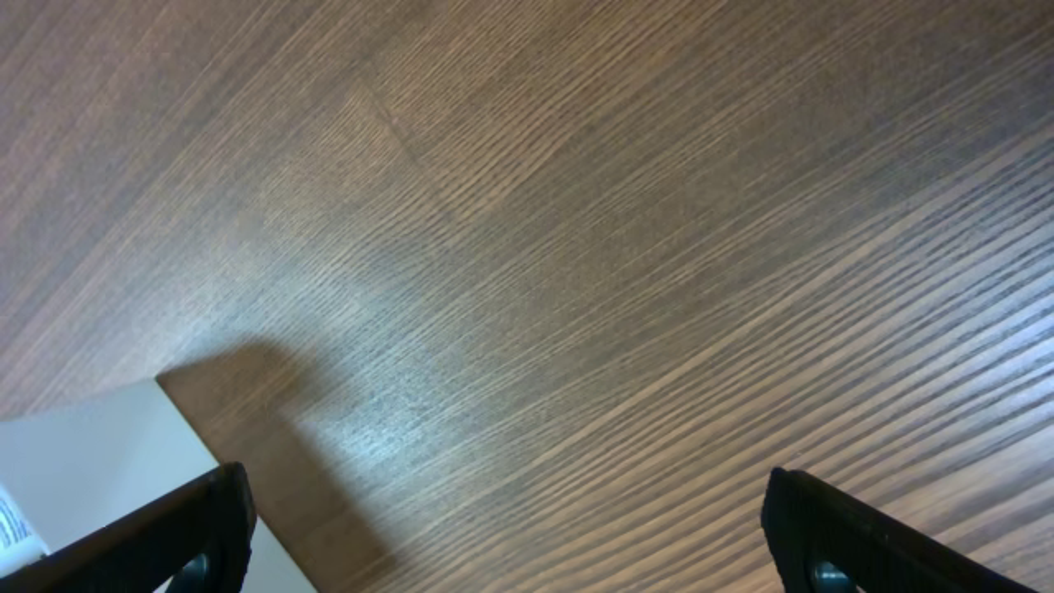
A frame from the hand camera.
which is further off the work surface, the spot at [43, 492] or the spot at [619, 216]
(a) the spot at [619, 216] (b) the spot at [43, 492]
(b)
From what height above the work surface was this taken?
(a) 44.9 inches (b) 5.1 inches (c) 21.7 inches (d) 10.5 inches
(d)
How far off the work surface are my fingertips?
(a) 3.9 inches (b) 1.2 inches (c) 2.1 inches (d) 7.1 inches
(d)
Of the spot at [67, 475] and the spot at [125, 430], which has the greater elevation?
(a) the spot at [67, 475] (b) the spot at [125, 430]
(a)
